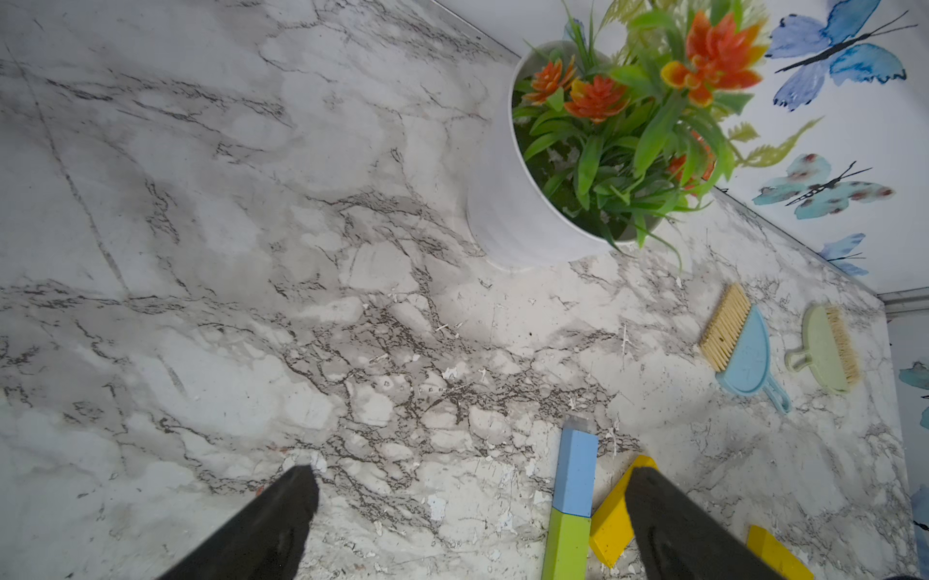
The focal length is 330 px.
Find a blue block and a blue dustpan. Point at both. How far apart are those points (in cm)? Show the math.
Blue block: at (572, 500), depth ≈ 26.6 cm
Blue dustpan: at (746, 377), depth ≈ 39.2 cm
Gap in the image plane ≈ 25.8 cm
Depth gap = 39.2 - 26.6 = 12.6 cm
Total distance = sqrt(gap in the image plane^2 + depth gap^2) = sqrt(25.8^2 + 12.6^2) = 28.7 cm
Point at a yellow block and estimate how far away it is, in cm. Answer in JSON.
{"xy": [611, 526], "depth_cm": 27.5}
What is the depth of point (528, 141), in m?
0.192
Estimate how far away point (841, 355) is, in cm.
47.3
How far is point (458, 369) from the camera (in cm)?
26.5
